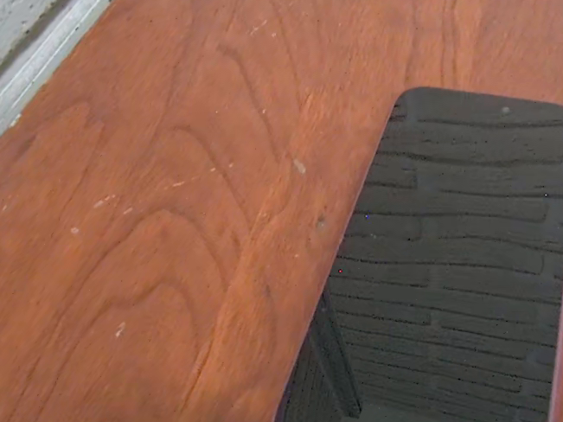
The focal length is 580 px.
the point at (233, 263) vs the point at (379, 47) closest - the point at (233, 263)
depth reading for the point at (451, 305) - 17.7 cm
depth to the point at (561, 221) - 18.9 cm
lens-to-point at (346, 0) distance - 29.6 cm
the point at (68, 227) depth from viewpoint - 22.8 cm
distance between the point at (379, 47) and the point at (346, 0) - 4.3 cm
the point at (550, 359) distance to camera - 16.2 cm
